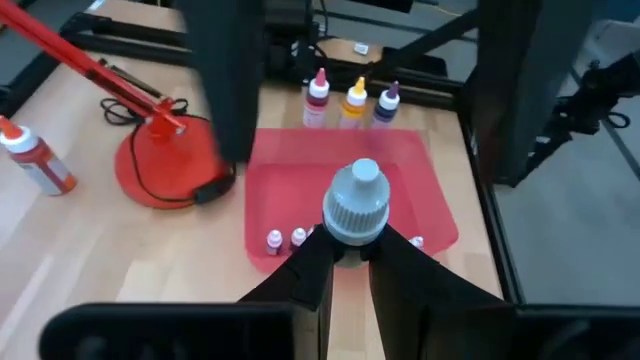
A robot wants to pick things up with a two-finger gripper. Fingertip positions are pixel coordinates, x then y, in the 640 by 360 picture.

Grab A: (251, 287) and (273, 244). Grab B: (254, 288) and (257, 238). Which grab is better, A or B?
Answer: A

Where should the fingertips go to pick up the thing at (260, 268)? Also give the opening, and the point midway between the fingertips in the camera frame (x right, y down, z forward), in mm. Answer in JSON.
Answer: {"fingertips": [[255, 276], [264, 253]], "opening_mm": 27, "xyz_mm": [-71, 92, 366]}

